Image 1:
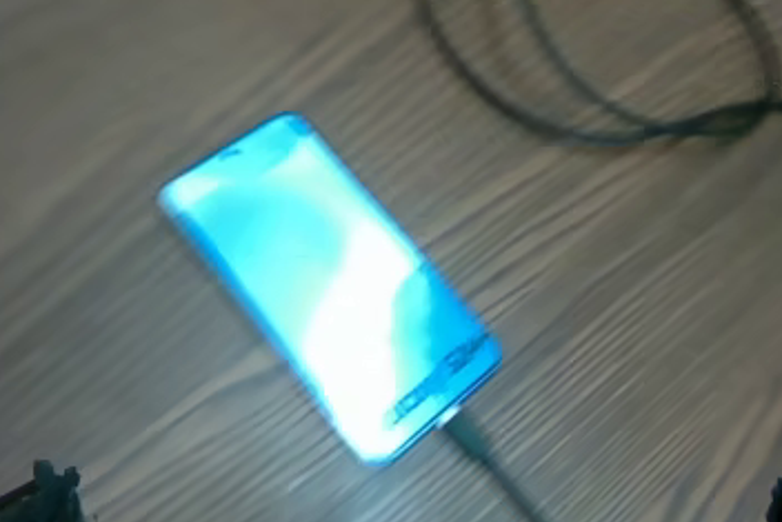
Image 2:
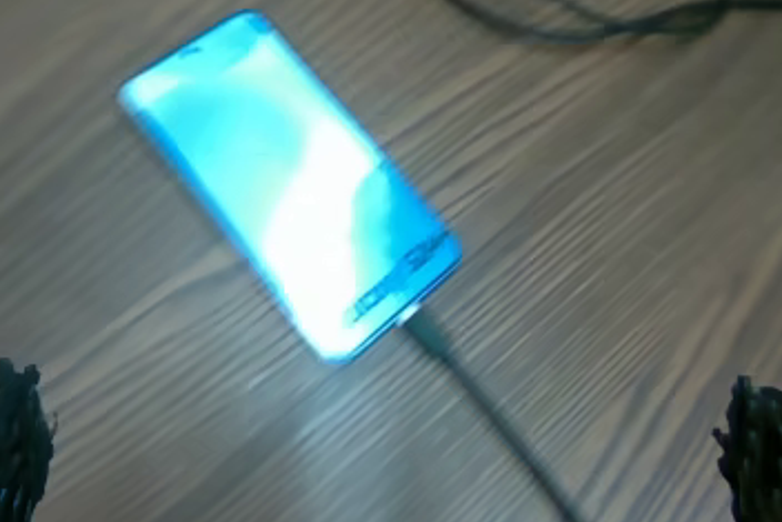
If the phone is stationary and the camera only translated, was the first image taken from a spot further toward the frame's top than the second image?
yes
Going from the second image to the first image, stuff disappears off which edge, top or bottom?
bottom
